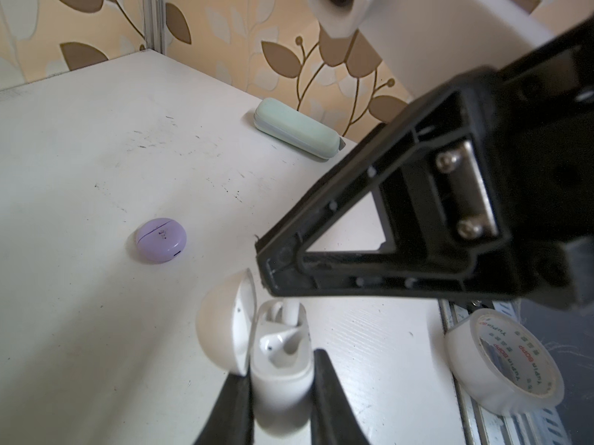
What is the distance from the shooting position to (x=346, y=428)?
6.2 centimetres

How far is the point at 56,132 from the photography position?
330mm

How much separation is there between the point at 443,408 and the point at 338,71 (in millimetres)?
620

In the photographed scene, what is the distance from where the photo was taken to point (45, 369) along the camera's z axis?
0.590 ft

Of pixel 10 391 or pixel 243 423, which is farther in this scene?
pixel 10 391

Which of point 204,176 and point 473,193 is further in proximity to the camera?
point 204,176

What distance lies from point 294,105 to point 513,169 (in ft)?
2.161

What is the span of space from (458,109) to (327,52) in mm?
614

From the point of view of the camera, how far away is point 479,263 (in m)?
0.084

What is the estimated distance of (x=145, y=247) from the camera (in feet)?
0.821

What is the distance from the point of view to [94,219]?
0.268 metres

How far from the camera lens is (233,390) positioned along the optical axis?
0.071 meters

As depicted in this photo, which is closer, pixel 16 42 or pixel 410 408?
pixel 410 408

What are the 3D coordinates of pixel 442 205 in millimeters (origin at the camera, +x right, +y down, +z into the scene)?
(46, -5, 82)

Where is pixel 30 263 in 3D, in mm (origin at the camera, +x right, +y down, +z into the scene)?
(-252, 36, 220)

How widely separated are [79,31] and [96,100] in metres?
0.173

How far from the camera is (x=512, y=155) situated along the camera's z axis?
0.075 m

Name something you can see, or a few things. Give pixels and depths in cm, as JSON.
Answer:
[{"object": "closed lilac round puck-shaped case", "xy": [160, 239], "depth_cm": 25.8}, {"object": "round white plastic charging case", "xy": [281, 370], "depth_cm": 7.4}, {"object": "seated white earbud", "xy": [274, 343], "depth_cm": 8.5}]
